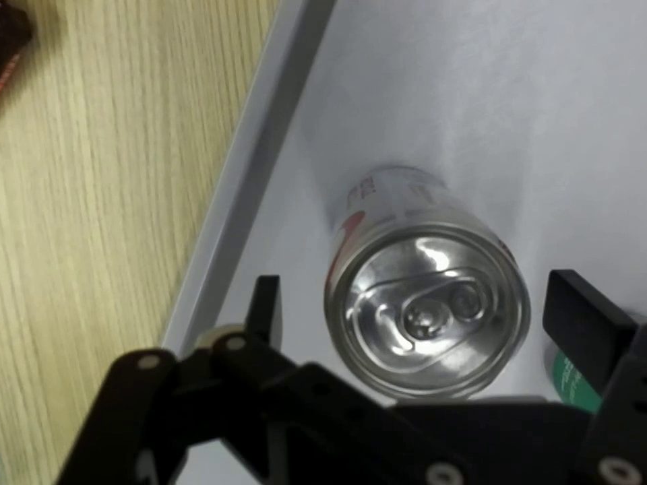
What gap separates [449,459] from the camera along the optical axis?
7.1 cm

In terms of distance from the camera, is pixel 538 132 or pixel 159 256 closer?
pixel 538 132

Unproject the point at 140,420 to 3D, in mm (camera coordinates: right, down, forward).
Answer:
(-33, 32, 88)

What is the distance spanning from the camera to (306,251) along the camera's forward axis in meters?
0.239

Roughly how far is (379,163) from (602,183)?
101 mm

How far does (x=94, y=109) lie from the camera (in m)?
0.230

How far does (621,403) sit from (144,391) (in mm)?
86

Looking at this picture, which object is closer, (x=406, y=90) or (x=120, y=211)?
(x=406, y=90)

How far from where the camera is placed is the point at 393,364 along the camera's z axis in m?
0.145

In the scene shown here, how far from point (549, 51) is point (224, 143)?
0.488 ft

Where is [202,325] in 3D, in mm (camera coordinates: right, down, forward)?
(-60, 41, 245)

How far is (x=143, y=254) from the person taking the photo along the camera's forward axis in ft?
0.811

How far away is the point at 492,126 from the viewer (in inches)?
8.64

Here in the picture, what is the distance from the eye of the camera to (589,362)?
134 millimetres

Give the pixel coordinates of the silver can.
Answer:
[424,323]

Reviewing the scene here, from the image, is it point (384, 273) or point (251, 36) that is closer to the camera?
point (384, 273)

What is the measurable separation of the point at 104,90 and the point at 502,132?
0.183 metres

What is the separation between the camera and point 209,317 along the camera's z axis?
24.5 centimetres
